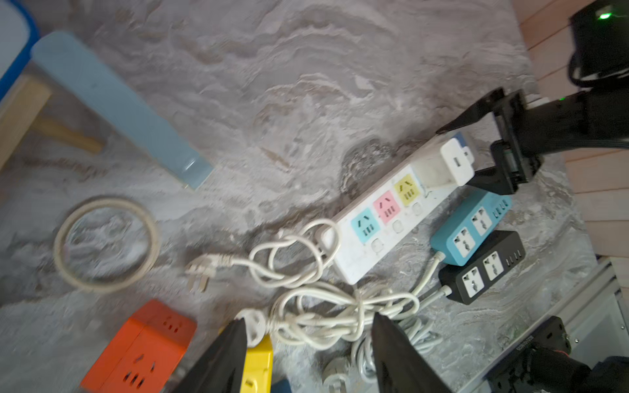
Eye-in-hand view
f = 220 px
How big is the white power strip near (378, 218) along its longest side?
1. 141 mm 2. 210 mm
2.
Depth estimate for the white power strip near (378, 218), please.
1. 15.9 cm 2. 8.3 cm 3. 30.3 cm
3.
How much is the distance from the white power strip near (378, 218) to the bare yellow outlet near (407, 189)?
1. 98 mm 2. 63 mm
2.
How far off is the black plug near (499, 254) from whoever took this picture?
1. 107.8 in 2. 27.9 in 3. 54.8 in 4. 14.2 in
4.
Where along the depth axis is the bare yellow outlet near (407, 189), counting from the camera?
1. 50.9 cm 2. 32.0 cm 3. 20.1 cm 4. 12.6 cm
2.
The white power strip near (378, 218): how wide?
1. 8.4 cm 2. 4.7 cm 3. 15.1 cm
1.
